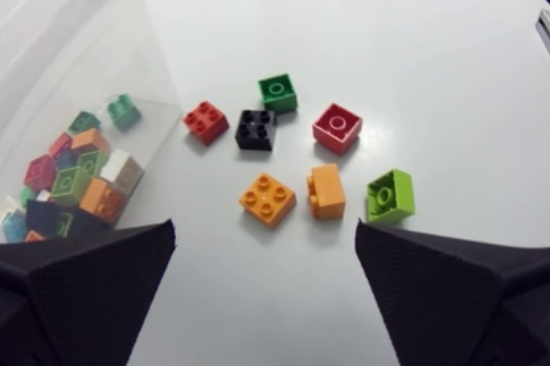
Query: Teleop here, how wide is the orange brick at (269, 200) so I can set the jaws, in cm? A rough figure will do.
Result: 3 cm.
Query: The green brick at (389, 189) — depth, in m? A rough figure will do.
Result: 0.20 m.
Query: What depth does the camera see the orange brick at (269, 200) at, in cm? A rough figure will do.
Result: 23 cm.
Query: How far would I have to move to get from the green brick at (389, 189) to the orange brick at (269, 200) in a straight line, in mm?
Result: 90 mm.
